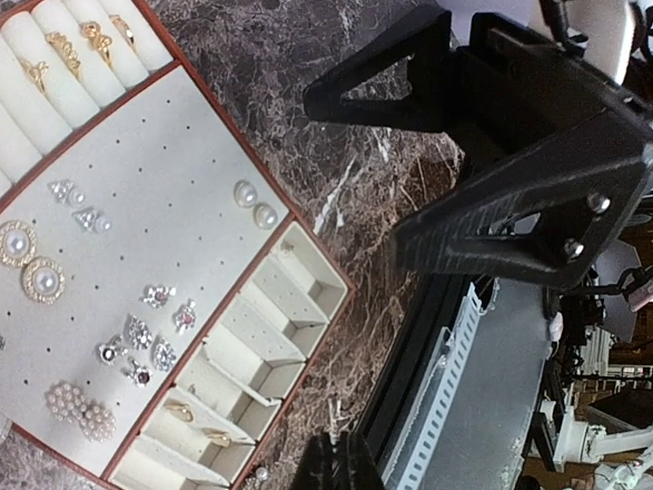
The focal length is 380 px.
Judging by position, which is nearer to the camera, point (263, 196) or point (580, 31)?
point (580, 31)

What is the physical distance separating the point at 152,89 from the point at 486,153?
0.489 feet

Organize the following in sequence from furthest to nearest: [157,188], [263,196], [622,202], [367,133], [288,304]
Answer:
[367,133], [288,304], [263,196], [157,188], [622,202]

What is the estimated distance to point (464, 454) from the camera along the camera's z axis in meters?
0.372

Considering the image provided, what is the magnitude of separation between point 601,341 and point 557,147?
19.701ft

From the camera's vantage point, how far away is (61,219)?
0.110 m

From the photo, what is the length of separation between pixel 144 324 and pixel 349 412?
164 millimetres

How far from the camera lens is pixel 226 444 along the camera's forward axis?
0.522ft

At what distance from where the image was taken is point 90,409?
111 millimetres

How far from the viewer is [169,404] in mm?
141

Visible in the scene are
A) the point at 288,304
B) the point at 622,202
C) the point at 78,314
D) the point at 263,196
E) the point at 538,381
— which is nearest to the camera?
the point at 622,202

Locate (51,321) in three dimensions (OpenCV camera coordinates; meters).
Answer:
(-0.093, 0.026, 0.105)

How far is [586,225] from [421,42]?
104 mm

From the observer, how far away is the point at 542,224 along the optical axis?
4.71 inches

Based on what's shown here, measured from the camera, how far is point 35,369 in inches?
3.86

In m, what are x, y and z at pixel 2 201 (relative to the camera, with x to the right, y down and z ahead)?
(-0.108, -0.015, 0.095)

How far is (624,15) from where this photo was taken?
0.084m

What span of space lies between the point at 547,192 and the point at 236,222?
0.404 ft

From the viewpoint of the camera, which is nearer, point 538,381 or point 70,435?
point 70,435

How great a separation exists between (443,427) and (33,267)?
1.171 feet

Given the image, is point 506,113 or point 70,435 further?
point 506,113

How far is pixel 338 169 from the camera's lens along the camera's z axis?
248mm

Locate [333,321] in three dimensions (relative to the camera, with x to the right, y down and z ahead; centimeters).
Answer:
(0.4, 4.1, 20.3)
